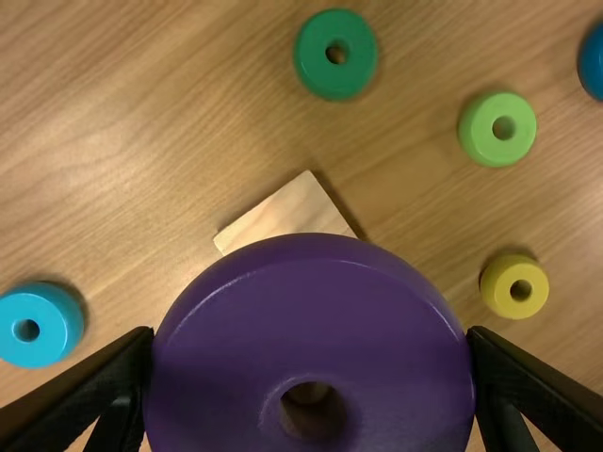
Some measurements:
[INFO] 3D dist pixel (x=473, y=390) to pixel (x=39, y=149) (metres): 0.30
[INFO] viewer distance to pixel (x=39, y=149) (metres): 0.26
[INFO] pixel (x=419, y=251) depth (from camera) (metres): 0.29
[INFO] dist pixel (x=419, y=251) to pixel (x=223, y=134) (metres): 0.17
